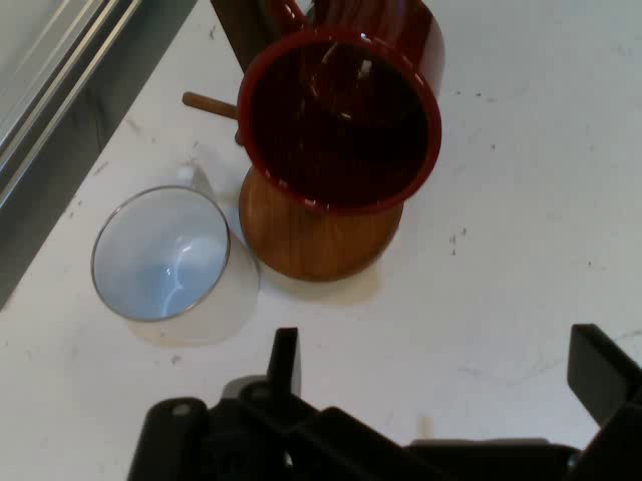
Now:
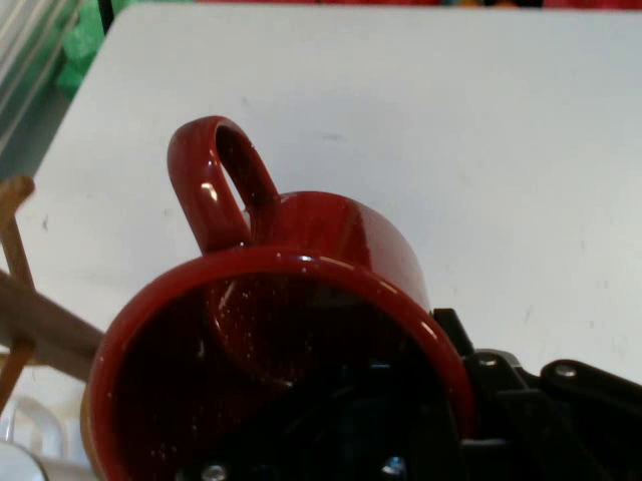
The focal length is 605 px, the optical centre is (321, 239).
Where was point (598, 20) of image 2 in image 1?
out of view
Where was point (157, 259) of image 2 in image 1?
hidden
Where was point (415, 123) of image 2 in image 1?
out of view
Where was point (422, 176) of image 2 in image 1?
[578, 39]
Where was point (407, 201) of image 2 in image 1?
[559, 60]
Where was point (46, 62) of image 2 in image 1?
out of view
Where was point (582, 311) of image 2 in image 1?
out of view
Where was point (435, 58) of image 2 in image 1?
out of view
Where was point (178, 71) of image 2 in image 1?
out of view
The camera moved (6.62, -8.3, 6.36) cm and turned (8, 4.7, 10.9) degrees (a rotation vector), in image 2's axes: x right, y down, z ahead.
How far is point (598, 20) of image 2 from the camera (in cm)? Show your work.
In image 1: out of view, so can't triangulate
Estimated depth ≈ 56.7 cm
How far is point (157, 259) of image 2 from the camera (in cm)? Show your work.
In image 1: hidden, so can't triangulate
Estimated depth ≈ 54.5 cm
